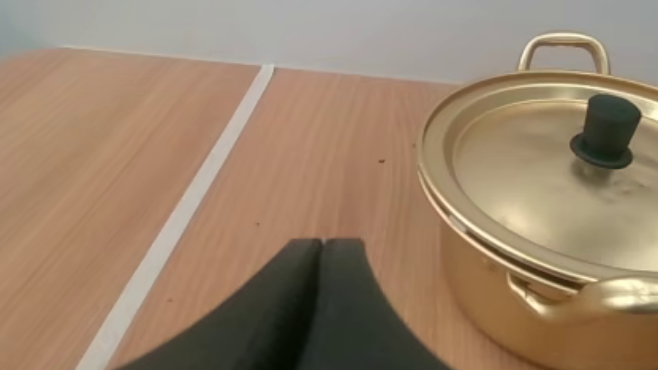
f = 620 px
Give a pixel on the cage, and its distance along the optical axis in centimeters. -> can't see any cage
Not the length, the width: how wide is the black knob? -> 2.2 cm
